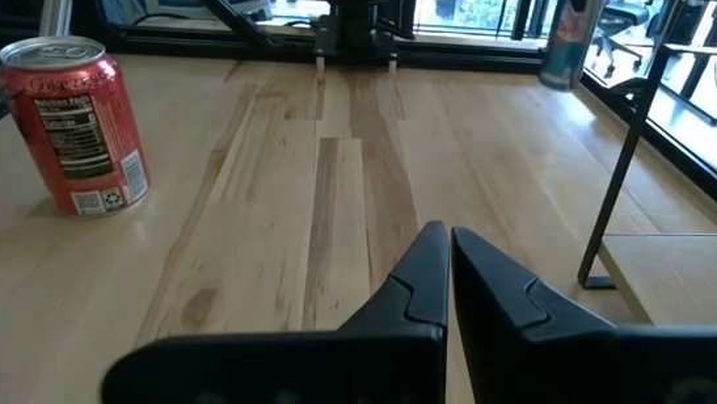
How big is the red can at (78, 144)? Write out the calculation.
Actual size ≈ 12.8 cm
Edge pixels: (48, 37), (99, 214)
Size in pixels = √((99 − 48)² + (214 − 37)²) = 184 px
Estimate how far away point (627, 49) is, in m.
3.466
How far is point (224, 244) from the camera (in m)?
0.319
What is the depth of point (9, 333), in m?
0.244
